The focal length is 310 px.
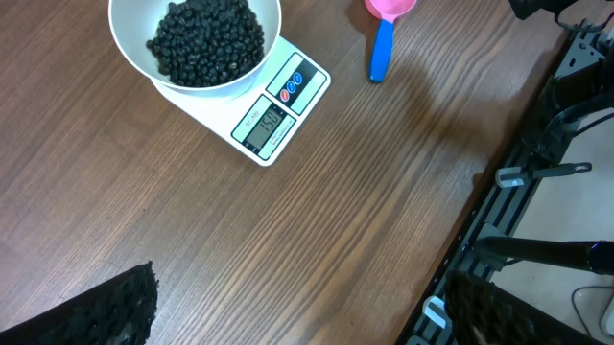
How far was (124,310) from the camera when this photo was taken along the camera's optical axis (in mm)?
80

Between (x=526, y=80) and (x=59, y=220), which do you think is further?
(x=526, y=80)

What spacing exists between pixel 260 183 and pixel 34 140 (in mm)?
273

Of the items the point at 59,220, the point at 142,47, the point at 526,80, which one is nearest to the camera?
the point at 142,47

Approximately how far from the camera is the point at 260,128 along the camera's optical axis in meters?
0.388

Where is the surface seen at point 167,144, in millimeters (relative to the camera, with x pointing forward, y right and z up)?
(388, -176, 36)

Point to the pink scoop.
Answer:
(388,8)

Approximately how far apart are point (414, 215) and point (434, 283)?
0.091 metres

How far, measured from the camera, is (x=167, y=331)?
361 millimetres

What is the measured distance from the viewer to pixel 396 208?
1.381ft

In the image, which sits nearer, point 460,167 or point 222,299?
point 222,299

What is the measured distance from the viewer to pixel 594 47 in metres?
0.473

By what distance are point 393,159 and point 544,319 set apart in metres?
0.374

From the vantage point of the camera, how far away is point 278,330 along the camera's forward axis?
379 millimetres

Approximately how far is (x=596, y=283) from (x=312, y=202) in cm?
43.4

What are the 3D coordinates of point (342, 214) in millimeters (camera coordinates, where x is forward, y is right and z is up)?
(409, 45, -54)

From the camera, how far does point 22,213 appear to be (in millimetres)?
356

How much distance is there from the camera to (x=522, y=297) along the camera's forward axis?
1.410 feet
